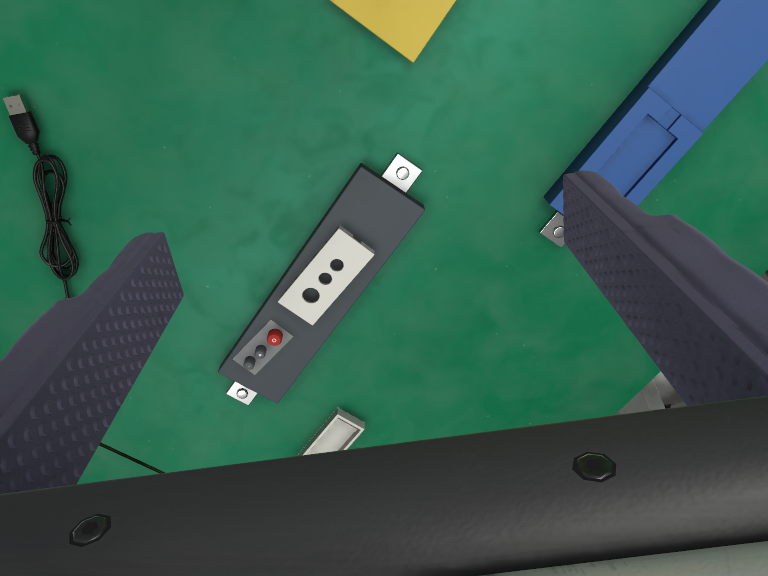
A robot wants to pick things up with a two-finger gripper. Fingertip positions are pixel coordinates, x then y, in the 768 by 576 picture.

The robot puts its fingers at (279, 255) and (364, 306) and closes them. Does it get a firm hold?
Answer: Yes

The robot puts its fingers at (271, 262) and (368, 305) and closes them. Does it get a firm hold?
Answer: Yes

